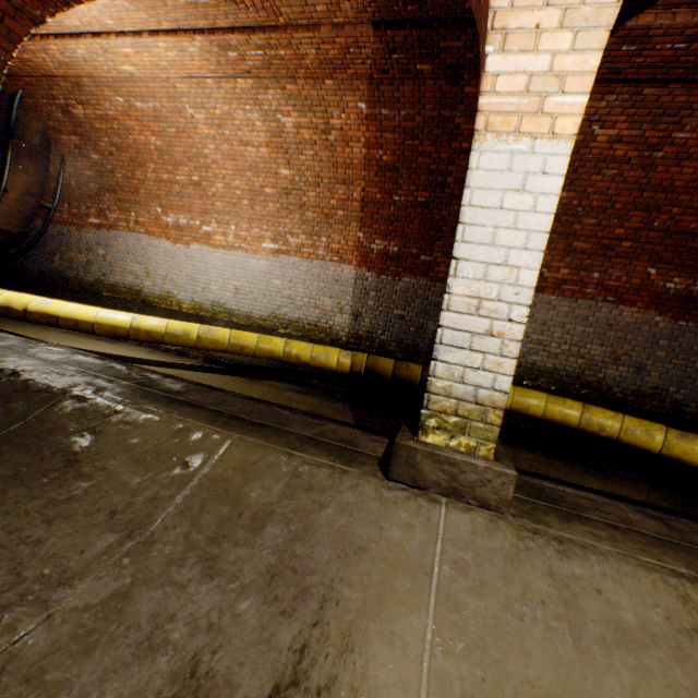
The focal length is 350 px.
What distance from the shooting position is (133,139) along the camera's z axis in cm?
762

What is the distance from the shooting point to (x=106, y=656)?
1.09 meters

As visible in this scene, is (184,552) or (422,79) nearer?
(184,552)

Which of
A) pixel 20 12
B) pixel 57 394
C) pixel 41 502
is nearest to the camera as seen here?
pixel 41 502

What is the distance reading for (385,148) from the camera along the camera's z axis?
6.11 metres

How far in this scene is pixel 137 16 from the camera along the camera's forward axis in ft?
15.6

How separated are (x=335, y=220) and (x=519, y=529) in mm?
6534

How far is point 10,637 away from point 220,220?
7955 millimetres

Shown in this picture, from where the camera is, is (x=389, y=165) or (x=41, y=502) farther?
(x=389, y=165)

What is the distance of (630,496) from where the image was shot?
3711mm

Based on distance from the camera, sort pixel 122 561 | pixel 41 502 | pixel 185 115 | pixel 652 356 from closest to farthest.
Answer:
pixel 122 561, pixel 41 502, pixel 652 356, pixel 185 115

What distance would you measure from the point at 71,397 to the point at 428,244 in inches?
235

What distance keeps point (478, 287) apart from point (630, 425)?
453 cm

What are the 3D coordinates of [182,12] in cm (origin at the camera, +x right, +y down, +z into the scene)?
(-214, -433, 450)

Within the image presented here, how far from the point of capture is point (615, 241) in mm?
5785

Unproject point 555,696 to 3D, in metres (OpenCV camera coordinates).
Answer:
(0.69, 1.15, 1.16)

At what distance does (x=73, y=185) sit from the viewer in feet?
29.1

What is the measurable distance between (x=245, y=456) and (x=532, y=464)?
11.9 feet

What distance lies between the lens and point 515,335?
181 cm

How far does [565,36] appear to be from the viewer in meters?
1.65

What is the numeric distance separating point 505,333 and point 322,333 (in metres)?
5.74

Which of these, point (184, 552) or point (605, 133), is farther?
point (605, 133)

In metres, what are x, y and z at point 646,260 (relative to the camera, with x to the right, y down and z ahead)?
(4.88, -1.46, 5.73)
